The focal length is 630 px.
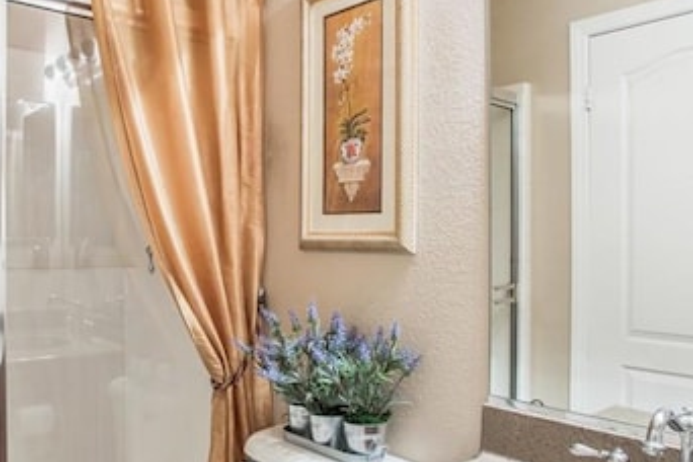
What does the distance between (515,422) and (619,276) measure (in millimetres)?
311

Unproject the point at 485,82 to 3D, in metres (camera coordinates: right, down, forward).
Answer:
(0.26, -0.28, 1.22)

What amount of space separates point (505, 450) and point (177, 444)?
3.69ft

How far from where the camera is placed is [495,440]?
117cm

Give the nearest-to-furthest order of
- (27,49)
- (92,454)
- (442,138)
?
(442,138), (27,49), (92,454)

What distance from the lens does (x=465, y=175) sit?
124 centimetres

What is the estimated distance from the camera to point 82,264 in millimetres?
1942

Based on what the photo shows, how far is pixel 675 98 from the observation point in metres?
1.03

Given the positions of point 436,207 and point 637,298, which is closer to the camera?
point 637,298

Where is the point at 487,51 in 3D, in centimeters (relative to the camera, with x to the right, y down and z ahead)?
(26, -33, 122)

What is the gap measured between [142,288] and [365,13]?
3.55 ft

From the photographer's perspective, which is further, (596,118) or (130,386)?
(130,386)

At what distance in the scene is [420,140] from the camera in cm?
131

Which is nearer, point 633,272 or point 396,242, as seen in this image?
point 633,272

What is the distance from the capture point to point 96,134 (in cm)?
185

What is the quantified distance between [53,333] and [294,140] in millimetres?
1043

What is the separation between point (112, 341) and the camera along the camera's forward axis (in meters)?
2.00

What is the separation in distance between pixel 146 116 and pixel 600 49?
97 cm

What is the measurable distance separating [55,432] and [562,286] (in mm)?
1614

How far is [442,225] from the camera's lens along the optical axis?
1275 mm

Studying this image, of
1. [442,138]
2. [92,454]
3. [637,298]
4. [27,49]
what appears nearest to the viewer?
[637,298]

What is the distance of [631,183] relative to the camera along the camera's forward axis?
1.07 m

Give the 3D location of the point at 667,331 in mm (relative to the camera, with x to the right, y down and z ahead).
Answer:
(501, 160, 1035)
